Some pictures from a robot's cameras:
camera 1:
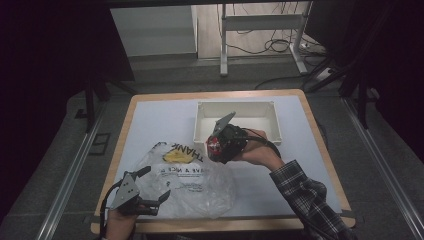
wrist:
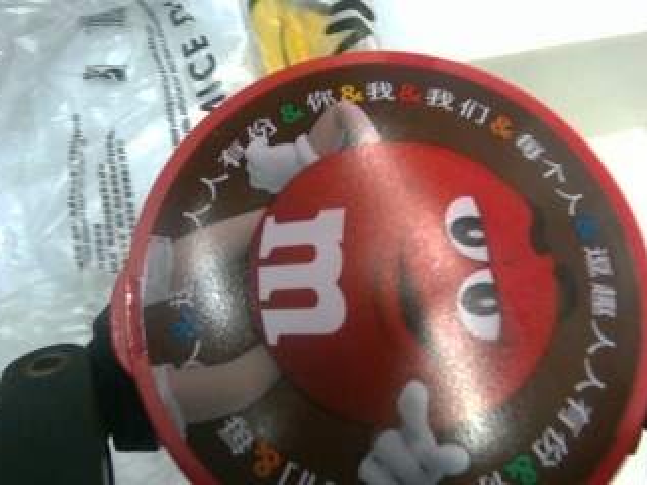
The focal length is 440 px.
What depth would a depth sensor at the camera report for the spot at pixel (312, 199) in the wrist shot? about 7.0 cm
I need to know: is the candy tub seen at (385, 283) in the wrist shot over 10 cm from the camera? no
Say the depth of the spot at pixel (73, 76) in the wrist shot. about 22.1 cm
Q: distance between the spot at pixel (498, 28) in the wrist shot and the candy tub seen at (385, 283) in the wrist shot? about 25.7 cm
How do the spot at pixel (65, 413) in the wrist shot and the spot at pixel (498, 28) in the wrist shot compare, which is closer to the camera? the spot at pixel (65, 413) in the wrist shot
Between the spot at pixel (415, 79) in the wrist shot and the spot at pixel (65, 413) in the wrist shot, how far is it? about 7.1 cm
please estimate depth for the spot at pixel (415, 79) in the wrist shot about 7.3 cm
